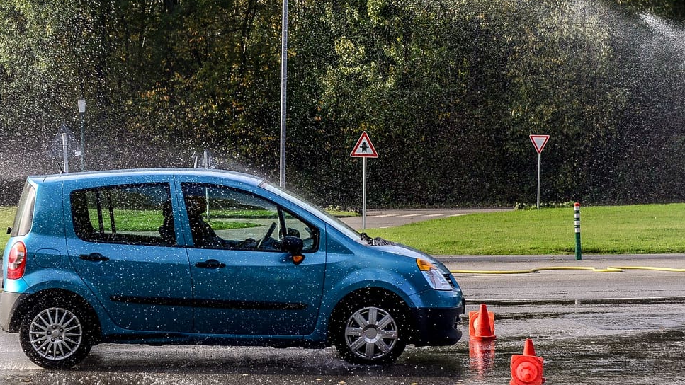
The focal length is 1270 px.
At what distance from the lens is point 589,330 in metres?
14.2

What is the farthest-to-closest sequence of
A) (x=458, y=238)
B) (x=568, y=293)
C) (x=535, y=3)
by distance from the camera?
(x=535, y=3)
(x=458, y=238)
(x=568, y=293)

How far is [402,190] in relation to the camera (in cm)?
5344

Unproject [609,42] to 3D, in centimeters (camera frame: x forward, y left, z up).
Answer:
(5174, -1077, 610)

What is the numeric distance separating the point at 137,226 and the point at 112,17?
4308 cm

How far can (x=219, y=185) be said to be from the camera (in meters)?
11.6

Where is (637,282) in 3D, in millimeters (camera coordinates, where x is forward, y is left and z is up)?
(20491, -4648, -1405)

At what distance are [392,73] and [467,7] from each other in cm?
451

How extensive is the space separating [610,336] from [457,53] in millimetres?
39859

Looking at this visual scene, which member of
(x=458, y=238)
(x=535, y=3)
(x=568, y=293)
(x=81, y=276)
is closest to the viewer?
(x=81, y=276)

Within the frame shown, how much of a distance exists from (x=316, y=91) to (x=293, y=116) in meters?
1.44

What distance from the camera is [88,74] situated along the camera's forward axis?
52221 millimetres

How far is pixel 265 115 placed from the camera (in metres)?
53.6

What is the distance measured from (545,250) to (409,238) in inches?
182

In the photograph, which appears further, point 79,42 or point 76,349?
point 79,42

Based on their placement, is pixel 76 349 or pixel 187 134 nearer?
pixel 76 349

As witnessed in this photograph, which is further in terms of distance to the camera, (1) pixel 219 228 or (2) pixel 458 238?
(2) pixel 458 238

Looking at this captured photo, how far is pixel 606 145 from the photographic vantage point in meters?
53.4

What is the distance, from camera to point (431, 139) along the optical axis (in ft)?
175

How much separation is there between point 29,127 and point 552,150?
21.6 m

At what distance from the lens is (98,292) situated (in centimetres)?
1134

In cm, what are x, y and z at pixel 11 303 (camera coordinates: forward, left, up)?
(1139, 299, -100)

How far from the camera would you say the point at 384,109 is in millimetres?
51015
